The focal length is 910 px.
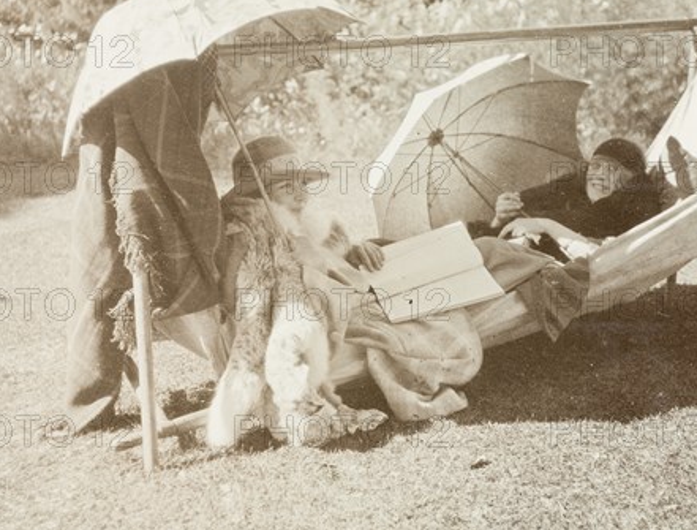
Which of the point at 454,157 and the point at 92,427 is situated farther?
the point at 454,157

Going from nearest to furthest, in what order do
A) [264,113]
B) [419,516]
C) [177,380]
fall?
[419,516]
[177,380]
[264,113]

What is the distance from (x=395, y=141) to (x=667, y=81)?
428 cm

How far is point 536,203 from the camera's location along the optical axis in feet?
19.4

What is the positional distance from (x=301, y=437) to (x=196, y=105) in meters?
1.60

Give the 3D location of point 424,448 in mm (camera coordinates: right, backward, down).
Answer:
(349, -4164, 842)

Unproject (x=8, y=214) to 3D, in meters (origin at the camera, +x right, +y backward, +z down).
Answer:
(-3.49, -9.51, -0.52)

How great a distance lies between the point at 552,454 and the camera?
4.01 m

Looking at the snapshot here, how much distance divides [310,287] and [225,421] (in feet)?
2.42

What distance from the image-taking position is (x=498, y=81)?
557cm

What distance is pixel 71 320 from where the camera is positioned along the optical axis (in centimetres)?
454

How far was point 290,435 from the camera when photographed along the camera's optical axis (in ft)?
13.9

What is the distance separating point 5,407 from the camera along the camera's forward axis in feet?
16.9

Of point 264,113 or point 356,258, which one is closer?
point 356,258

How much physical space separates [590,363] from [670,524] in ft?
5.68

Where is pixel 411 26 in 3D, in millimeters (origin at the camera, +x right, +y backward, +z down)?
(711, -10176, -2677)

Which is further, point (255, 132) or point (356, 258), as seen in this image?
point (255, 132)

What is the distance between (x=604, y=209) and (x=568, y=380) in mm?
1267

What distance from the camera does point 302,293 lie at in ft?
14.1

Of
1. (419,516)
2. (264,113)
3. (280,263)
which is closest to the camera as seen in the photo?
(419,516)

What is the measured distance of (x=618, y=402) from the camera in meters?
4.52

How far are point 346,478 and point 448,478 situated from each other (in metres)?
0.44

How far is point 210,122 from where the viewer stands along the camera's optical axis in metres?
10.8
